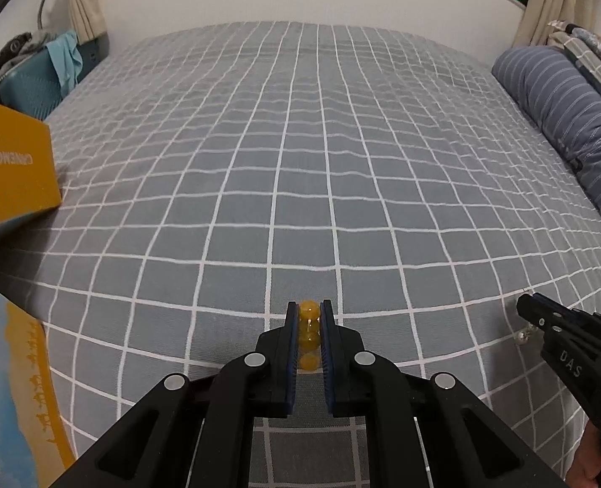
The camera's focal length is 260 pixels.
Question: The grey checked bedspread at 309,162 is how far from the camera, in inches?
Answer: Approx. 10.1 inches

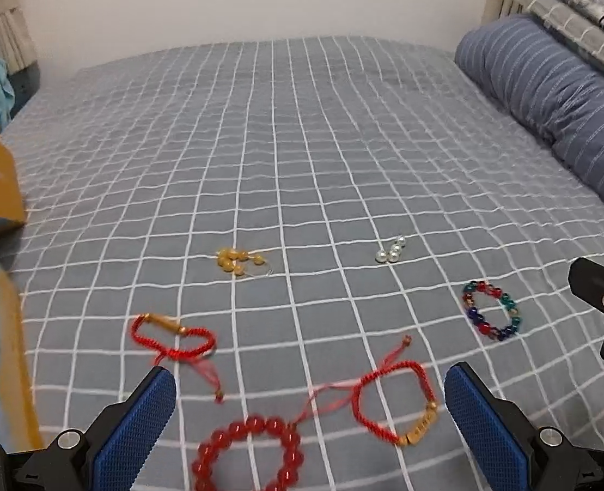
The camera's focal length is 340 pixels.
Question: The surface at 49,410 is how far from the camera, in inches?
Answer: Approx. 7.4 inches

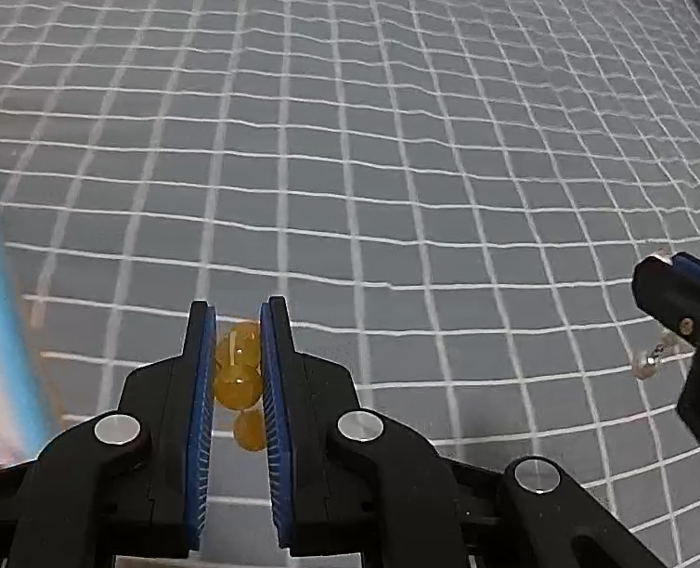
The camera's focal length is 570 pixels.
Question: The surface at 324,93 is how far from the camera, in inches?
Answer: Approx. 18.9 inches

